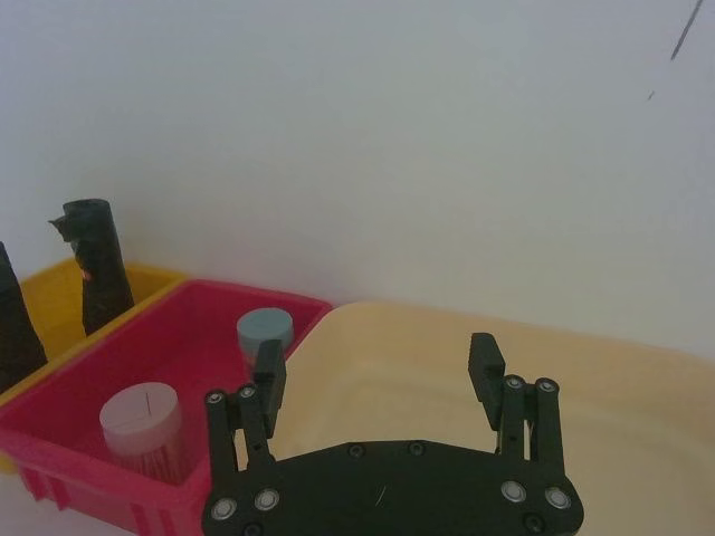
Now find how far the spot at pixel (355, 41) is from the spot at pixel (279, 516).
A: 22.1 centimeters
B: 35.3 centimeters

B

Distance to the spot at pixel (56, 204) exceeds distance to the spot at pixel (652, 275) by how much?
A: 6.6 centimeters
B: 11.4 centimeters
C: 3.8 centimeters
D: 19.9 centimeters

D

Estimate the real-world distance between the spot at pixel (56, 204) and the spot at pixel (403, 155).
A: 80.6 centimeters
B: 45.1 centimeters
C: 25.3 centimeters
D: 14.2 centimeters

B

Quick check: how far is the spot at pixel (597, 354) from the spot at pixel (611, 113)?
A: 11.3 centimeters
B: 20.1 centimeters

B

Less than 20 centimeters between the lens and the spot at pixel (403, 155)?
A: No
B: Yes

A

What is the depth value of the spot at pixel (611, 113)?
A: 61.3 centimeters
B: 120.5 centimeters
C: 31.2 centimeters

C

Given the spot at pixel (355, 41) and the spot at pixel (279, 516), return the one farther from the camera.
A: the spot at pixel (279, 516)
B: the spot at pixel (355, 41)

B

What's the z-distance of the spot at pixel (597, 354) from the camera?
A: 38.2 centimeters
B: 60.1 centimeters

A

